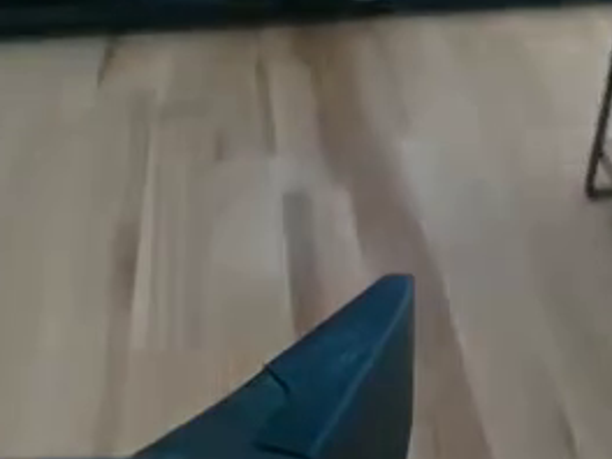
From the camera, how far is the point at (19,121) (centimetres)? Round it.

59 cm

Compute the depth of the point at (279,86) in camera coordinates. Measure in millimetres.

606 mm

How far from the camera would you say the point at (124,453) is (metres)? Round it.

0.39 m

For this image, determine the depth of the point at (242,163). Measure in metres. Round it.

0.54 m

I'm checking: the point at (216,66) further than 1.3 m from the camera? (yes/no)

No

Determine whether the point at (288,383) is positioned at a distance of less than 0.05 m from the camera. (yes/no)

No

